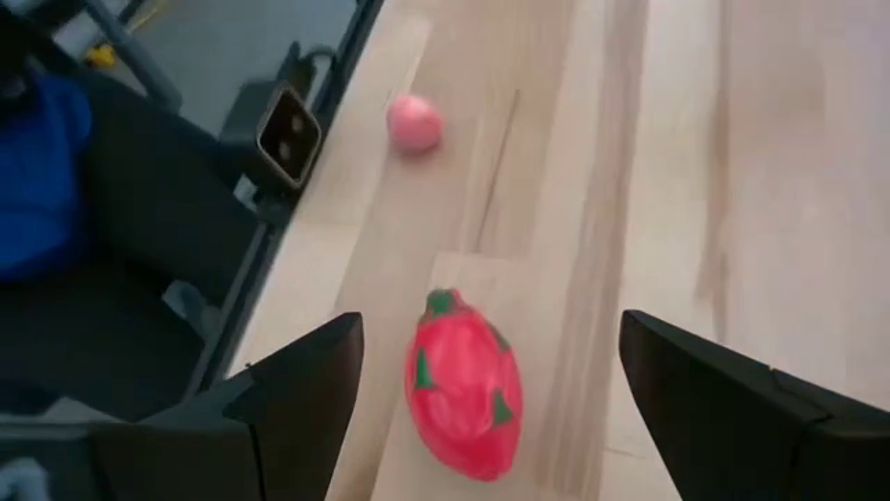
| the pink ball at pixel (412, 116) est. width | 30 millimetres |
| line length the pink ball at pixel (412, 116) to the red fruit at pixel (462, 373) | 147 millimetres |
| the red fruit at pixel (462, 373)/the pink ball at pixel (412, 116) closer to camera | the red fruit |
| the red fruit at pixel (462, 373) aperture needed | 45 millimetres |
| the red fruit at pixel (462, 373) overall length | 65 millimetres |
